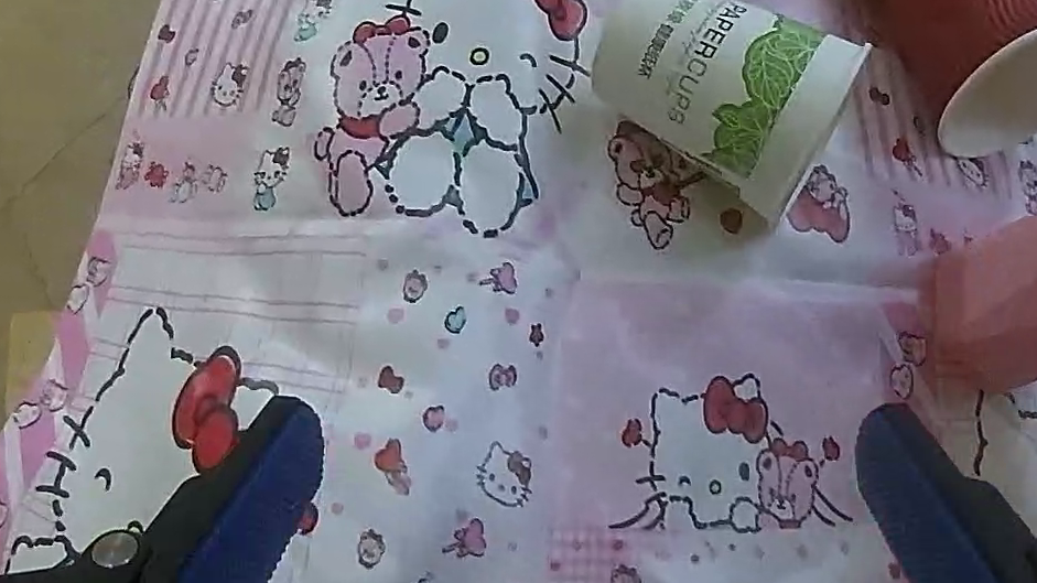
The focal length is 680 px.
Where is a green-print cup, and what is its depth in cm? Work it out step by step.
Pixel: (720, 90)
Edge pixels: (683, 156), (751, 5)
Span in the image = sqrt((751 - 683)**2 + (156 - 5)**2) = 166 px
Real span ~ 5.5 cm
Distance = focal length * real span / span in the image = 680 * 5.5 / 166 = 22.5 cm
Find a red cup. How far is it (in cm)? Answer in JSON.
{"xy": [964, 22], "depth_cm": 22.8}
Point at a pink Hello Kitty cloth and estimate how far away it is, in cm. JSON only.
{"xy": [472, 305], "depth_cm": 20.7}
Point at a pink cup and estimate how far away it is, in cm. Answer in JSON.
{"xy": [1024, 300], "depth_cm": 18.1}
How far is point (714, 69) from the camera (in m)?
0.21
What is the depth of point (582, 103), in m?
0.26
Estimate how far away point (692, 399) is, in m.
0.21
